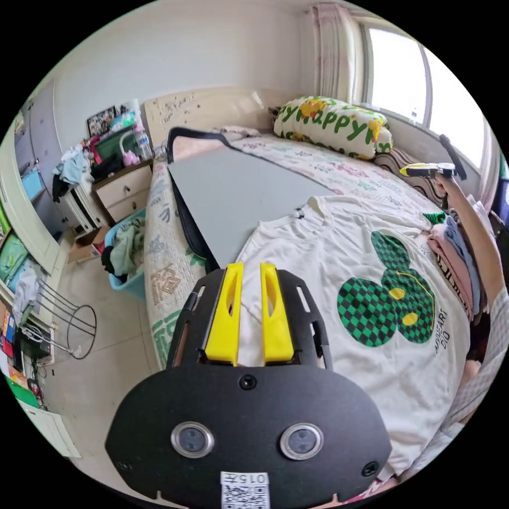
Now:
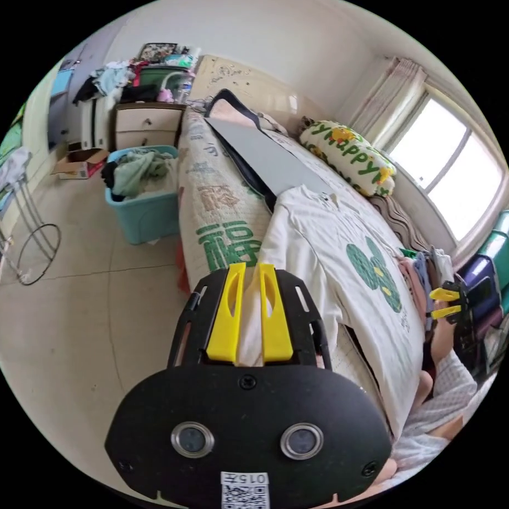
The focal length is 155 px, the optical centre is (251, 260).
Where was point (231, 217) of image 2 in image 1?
[172, 307]
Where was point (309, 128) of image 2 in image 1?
[278, 117]
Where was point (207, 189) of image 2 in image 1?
[155, 278]
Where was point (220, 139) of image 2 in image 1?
[175, 192]
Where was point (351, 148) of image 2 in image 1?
[327, 116]
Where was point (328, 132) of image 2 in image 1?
[298, 112]
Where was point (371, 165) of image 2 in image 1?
[357, 125]
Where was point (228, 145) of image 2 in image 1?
[179, 200]
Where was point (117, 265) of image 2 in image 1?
[145, 329]
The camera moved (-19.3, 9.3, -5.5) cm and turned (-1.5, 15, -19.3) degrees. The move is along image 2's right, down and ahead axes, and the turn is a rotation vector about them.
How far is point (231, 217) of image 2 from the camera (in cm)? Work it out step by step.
Match in image 1: (172, 307)
Lens distortion: too large to triangulate
Depth by eye ≈ 26.4 cm
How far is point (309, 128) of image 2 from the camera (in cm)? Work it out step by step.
Match in image 1: (278, 117)
Lens distortion: too large to triangulate
Depth by eye ≈ 122.5 cm
